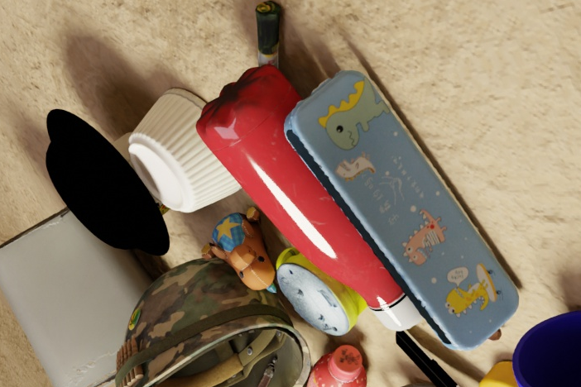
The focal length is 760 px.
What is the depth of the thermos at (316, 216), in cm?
57.3
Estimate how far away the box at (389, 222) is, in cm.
50.8
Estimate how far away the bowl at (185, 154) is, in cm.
71.0
